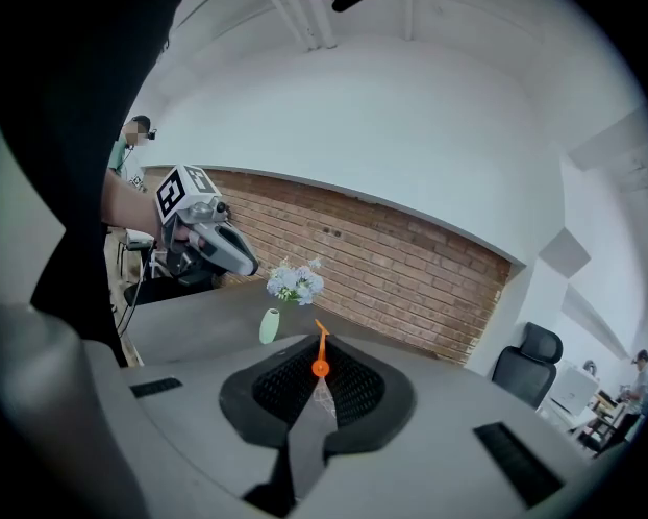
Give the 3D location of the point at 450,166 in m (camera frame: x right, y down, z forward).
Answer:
(0.607, -0.450, 0.567)

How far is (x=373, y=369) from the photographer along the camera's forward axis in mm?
63

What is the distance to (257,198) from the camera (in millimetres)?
1030

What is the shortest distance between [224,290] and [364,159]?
942mm

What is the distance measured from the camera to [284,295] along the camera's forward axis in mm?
386

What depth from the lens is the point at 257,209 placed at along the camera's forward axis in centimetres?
103.3

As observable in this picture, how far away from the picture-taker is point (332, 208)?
2.899 feet

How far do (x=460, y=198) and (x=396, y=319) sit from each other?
2.309 ft

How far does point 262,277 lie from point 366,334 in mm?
747

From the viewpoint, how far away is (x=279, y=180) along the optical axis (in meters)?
0.973

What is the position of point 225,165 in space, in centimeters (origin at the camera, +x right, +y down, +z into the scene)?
(-73.7, -70.3, 96.4)

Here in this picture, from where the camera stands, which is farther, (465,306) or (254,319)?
(465,306)

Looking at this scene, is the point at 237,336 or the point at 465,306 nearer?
the point at 237,336

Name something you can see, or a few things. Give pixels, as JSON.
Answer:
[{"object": "stick", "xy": [320, 349]}]

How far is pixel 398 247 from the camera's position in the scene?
0.791 m

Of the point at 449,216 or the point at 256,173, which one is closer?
the point at 449,216

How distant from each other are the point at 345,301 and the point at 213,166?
1434 millimetres

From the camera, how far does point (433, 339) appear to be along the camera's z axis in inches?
28.93
